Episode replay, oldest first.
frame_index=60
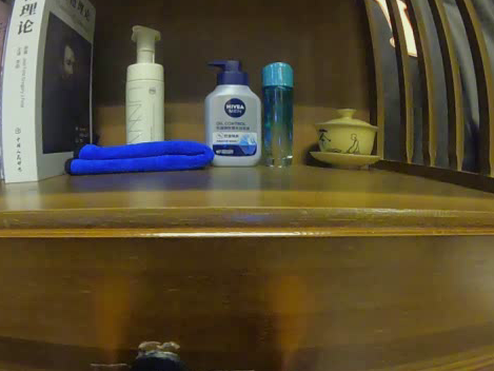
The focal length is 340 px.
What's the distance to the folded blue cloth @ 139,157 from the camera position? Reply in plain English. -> 30.8 centimeters or so.
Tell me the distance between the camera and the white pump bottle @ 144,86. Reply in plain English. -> The camera is 35.5 centimeters from the white pump bottle @ 144,86.
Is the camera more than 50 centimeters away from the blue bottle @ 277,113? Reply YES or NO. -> NO
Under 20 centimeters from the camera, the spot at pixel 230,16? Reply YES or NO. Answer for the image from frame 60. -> NO
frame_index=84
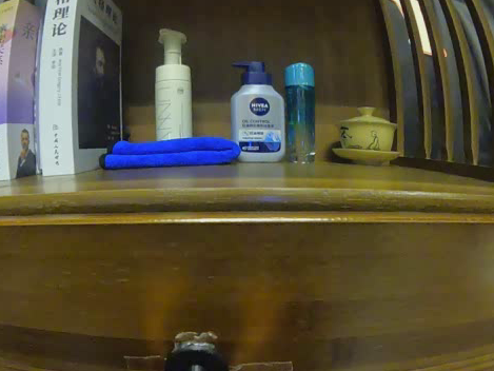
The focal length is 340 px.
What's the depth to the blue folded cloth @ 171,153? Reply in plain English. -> It's about 33.2 centimeters away.
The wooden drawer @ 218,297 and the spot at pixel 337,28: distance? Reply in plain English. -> About 51.2 centimeters.
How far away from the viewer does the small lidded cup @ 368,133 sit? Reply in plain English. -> 40.2 centimeters or so.
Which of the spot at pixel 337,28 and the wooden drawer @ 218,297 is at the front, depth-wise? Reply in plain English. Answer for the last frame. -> Pretty sure it's the wooden drawer @ 218,297.
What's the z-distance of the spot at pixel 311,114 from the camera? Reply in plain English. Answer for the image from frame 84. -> I'd say 40.6 centimeters.
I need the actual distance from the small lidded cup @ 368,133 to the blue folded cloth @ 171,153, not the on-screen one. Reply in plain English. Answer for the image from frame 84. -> Somewhere around 23.5 centimeters.
